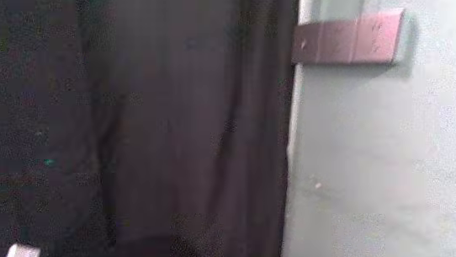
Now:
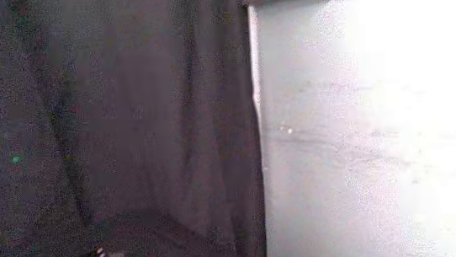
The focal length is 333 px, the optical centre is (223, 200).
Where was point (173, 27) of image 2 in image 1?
[225, 73]
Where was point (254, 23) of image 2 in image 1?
[300, 80]
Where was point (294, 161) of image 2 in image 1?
[318, 214]
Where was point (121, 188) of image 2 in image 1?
[149, 212]
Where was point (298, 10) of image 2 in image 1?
[345, 78]
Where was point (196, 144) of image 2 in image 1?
[226, 182]
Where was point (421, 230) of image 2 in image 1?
out of view
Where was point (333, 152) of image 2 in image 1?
[357, 215]
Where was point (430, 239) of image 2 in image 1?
out of view
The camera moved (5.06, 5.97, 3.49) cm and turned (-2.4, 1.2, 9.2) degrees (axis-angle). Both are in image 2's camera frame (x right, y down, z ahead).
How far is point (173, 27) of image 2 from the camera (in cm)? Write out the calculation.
Same point in image 1: (225, 73)
Lens distortion: small
With the camera's turn undone = (225, 73) rotated by (2.4, -1.2, -9.2) degrees = (196, 59)
Shift in y = 59 - 27 = 32 px
Pixels from centre = 59 - 200 = -141 px
Depth = (focal length × move down - pixels from centre × move ahead) / shift = (333 × 5.97 - (-141) × 3.49) / 32 = (1988.01 - (-492.09)) / 32 = 2480.1 / 32 = 77.5 cm
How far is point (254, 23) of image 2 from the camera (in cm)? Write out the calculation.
Same point in image 1: (300, 80)
Lens distortion: small
With the camera's turn undone = (300, 80) rotated by (2.4, -1.2, -9.2) degrees = (272, 54)
Shift in y = 54 - 23 = 31 px
Pixels from centre = 54 - 200 = -146 px
Depth = (focal length × move down - pixels from centre × move ahead) / shift = (333 × 5.97 - (-146) × 3.49) / 31 = (1988.01 - (-509.54)) / 31 = 2497.55 / 31 = 80.6 cm
